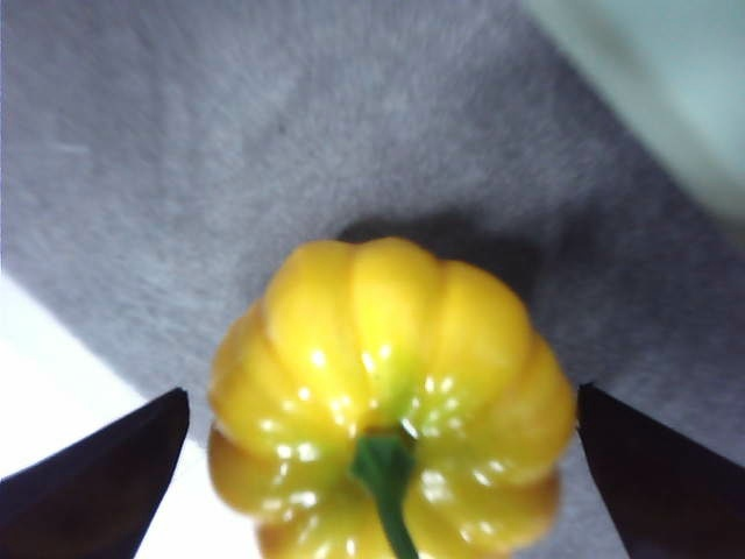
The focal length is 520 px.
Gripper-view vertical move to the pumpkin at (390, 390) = Up
